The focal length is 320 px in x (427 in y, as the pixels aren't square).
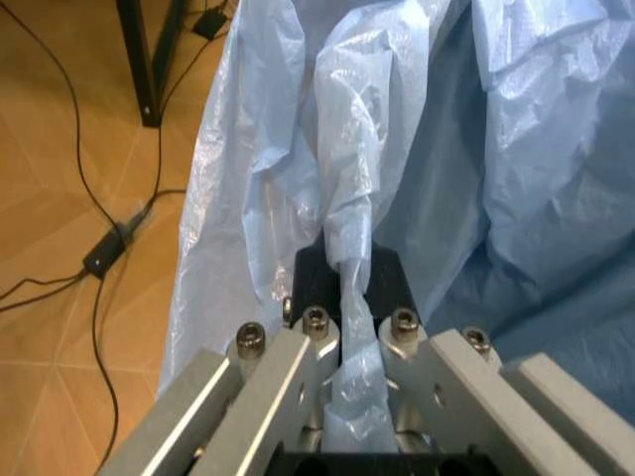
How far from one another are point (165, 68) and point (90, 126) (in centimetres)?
29.7

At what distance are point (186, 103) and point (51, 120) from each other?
1.408 feet

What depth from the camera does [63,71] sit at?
1162 millimetres

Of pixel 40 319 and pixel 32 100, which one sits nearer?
pixel 40 319

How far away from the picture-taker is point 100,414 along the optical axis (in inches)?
28.50

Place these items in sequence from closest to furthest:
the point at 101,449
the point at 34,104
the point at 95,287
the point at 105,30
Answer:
1. the point at 101,449
2. the point at 95,287
3. the point at 34,104
4. the point at 105,30

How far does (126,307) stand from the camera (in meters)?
0.84

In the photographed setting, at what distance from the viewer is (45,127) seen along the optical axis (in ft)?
3.44

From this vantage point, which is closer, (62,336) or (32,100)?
(62,336)

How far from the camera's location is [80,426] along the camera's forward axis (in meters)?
0.71

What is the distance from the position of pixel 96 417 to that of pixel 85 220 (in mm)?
436

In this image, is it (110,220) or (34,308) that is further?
(110,220)

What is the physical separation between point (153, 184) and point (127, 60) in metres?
0.51

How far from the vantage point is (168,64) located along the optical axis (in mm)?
1229

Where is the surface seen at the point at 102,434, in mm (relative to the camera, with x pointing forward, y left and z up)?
(708, 470, -318)

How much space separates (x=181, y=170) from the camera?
106.7cm

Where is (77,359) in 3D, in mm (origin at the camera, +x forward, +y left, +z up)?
(764, 567, -209)

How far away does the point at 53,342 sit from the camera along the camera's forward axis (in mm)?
771

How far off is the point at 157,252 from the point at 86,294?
185 mm

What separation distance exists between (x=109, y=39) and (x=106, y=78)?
201 mm

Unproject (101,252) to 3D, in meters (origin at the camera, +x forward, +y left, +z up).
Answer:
(0.865, 0.577, -0.019)

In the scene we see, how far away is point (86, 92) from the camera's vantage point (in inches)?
45.09

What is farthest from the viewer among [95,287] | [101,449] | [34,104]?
[34,104]
